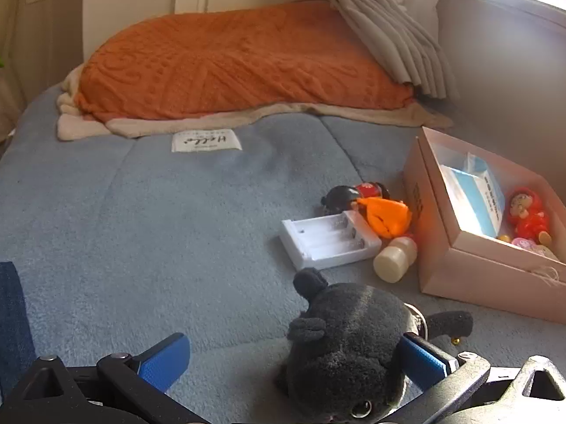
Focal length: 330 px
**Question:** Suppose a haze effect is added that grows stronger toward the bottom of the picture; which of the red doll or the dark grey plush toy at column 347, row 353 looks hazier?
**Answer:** the dark grey plush toy

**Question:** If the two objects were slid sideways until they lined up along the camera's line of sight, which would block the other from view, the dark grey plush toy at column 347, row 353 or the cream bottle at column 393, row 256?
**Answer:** the dark grey plush toy

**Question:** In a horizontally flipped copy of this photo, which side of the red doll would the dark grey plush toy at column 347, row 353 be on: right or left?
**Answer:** right

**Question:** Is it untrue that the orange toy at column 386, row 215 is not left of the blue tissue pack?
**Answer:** yes

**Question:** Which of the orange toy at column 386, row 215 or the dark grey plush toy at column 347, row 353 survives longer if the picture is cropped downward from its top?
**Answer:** the dark grey plush toy

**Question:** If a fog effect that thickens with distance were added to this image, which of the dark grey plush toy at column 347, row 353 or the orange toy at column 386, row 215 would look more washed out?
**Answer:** the orange toy

